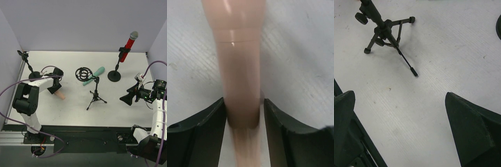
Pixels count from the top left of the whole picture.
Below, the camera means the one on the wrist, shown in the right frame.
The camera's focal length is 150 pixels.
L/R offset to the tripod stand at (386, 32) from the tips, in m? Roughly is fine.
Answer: 0.03 to the left
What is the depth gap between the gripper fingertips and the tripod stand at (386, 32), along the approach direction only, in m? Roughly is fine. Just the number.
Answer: 0.18
